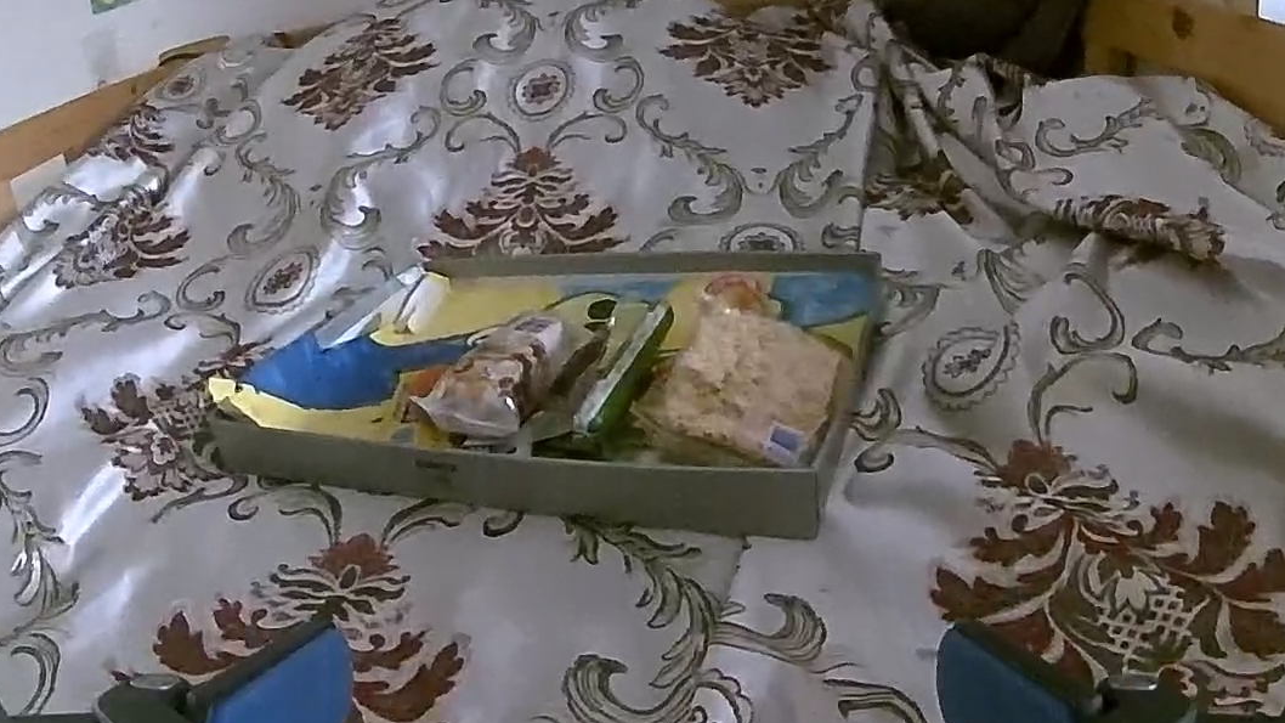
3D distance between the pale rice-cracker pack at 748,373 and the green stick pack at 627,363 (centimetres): 6.4
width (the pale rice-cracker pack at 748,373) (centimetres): 7.7
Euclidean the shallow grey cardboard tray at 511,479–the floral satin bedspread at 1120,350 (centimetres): 31.5
